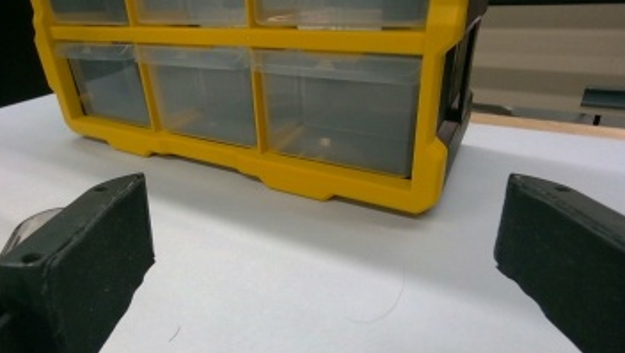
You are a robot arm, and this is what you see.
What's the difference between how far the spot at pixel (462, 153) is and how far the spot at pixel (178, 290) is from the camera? About 0.145 metres.
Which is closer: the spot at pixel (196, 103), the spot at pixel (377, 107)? The spot at pixel (377, 107).
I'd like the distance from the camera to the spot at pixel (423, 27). About 0.209 metres.
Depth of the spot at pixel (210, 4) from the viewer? About 0.266 metres.
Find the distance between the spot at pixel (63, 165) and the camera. About 0.350 metres.
